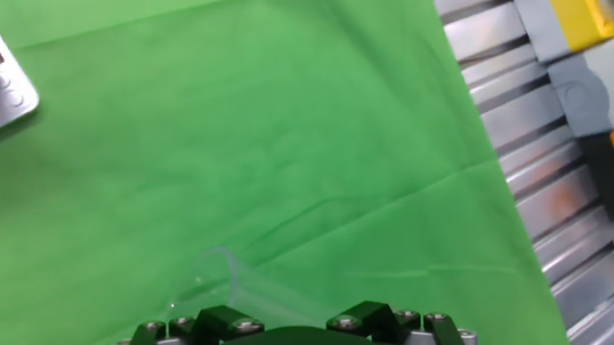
the spot at [217, 47] distance from viewpoint: 35.1 centimetres
spatial distance the spot at [46, 318] to the spot at [49, 85]: 13.5 centimetres
the spot at [49, 85] vs the spot at [309, 91] nearer: The spot at [49, 85]
the spot at [455, 21] z-depth: 43.4 centimetres
the spot at [46, 318] distance from lens: 29.3 centimetres
